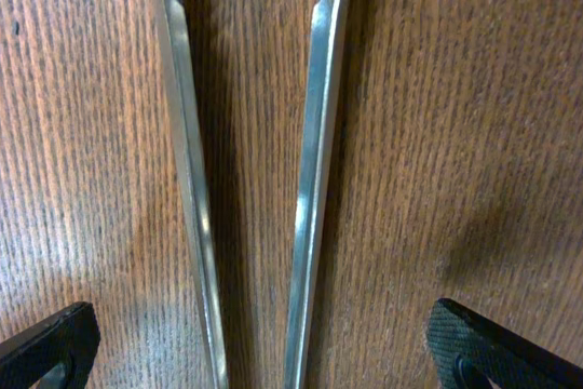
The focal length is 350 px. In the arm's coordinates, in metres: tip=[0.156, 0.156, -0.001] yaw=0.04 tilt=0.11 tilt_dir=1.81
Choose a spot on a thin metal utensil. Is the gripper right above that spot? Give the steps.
Thin metal utensil: pixel (303, 287)
Where the gripper would land: (263, 292)
Error right in the picture ≈ 0.012 m
Error up in the picture ≈ 0.004 m
Picture right, in the arm's axes = (cos(yaw), sin(yaw)) = (cos(0.04), sin(0.04)) = (0.999, 0.040)
Picture up, in the arm's axes = (-sin(yaw), cos(yaw)) = (-0.040, 0.999)
Move = error right · picture right + error up · picture up = 0.012 · (0.999, 0.040) + 0.004 · (-0.040, 0.999) = (0.012, 0.004) m
New position = tip + move = (0.156, 0.156) + (0.012, 0.004) = (0.168, 0.160) m
Distance to move = √(0.012² + 0.004²) = 0.013 m
Lined up (within 0.02 m)? 0.013 < 0.02, so yes
